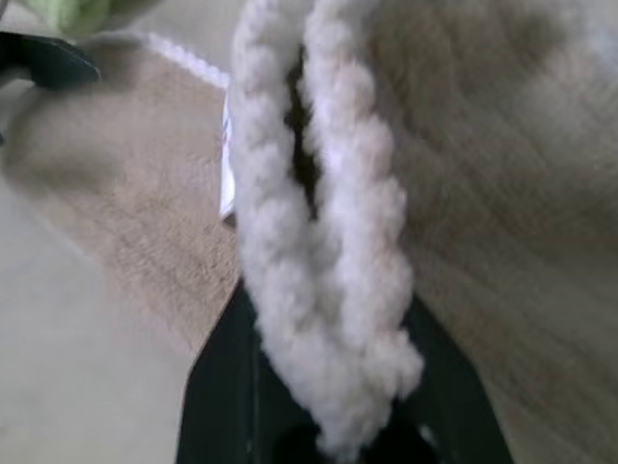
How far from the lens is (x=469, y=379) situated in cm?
6.6

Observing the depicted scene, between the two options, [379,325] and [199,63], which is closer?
[379,325]

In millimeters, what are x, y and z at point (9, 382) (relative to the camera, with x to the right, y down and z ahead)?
(-119, 60, 229)

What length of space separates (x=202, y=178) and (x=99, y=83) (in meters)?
0.12

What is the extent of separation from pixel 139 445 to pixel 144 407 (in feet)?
0.04

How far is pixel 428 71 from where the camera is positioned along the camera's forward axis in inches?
4.20

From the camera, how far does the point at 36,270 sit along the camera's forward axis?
0.26 meters

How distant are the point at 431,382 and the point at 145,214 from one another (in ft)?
0.68

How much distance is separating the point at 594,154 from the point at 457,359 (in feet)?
0.26

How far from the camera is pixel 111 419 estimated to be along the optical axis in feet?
0.67

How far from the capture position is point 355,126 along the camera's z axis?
0.07 meters

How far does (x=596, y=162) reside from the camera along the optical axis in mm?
127

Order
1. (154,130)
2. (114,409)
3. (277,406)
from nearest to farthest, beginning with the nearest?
(277,406)
(114,409)
(154,130)

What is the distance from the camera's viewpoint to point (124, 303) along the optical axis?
0.23 meters

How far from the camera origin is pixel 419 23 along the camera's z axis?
10.1cm

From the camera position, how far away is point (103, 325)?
22.7 centimetres

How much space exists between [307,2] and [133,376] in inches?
6.50

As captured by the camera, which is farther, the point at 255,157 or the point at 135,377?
the point at 135,377

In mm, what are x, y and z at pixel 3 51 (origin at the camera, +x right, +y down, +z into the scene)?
(-172, -102, 317)

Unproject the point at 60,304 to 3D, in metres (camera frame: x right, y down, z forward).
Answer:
(-0.104, 0.031, 0.242)

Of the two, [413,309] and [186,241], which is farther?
[186,241]

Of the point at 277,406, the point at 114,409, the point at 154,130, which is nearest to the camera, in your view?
the point at 277,406
